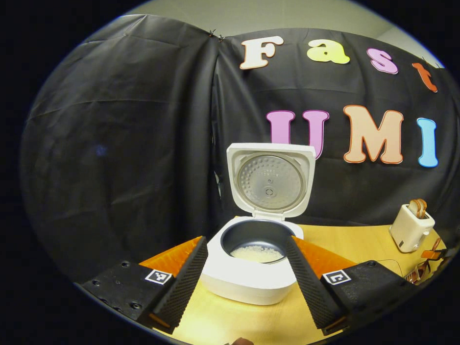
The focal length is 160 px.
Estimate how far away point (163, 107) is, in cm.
51.2
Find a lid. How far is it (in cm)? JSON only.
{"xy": [271, 166], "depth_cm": 38.7}
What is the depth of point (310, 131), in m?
0.646
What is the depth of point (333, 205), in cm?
69.1
